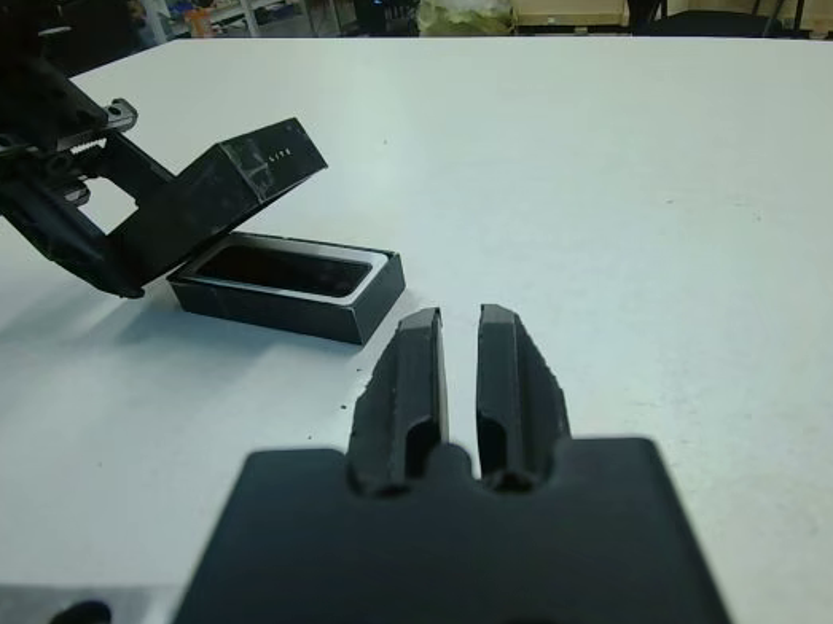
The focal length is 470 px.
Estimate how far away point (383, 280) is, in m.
0.225
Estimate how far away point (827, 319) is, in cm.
20.5
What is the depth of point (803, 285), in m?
0.221
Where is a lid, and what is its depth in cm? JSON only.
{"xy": [257, 167], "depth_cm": 19.9}
